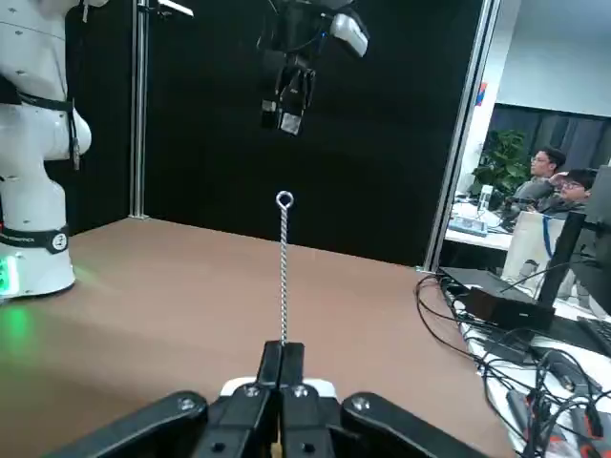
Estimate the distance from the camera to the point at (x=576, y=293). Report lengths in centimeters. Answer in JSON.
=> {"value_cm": 120.8}
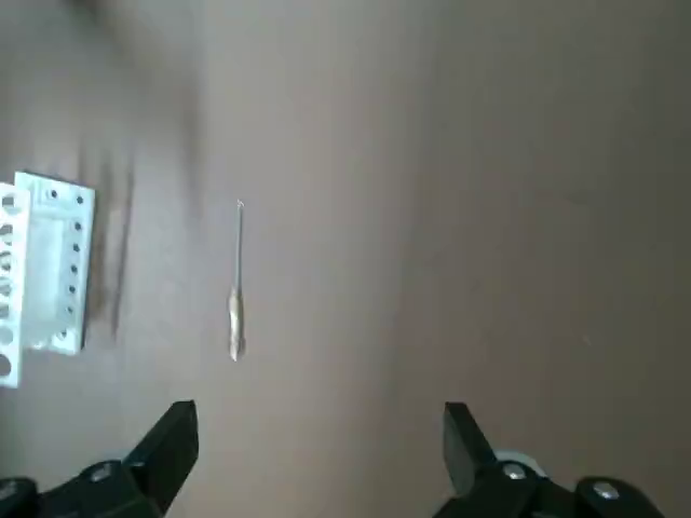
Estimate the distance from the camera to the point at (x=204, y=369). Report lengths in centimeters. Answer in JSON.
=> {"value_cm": 53.5}
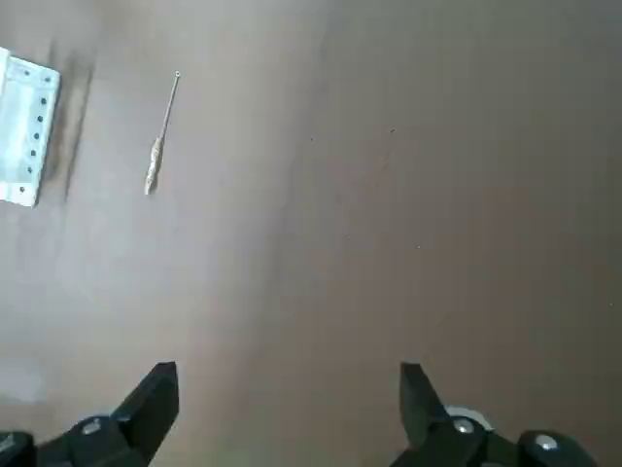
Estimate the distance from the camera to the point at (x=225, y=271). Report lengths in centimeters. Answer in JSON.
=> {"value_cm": 60.4}
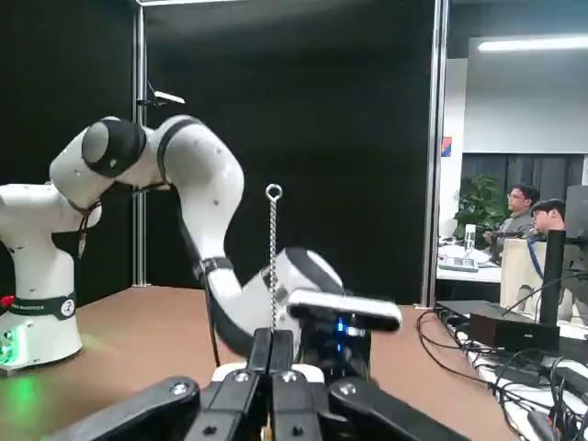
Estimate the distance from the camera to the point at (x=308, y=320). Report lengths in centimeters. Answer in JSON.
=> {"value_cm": 33.7}
